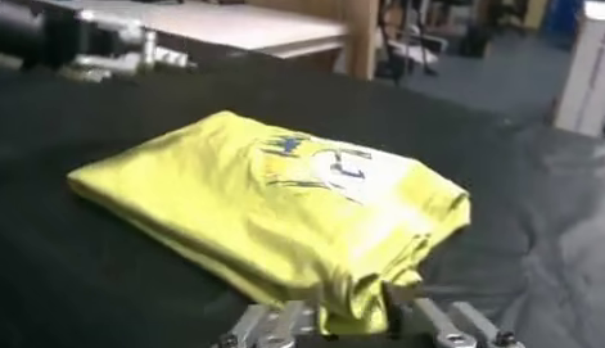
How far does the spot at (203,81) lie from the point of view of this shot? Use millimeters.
approximately 701mm
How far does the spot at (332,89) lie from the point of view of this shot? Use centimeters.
approximately 68.0cm
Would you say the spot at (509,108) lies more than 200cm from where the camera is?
yes
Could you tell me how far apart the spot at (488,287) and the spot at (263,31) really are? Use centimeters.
approximately 104.5cm
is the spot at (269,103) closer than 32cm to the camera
no
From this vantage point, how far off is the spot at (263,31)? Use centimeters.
approximately 118.6cm
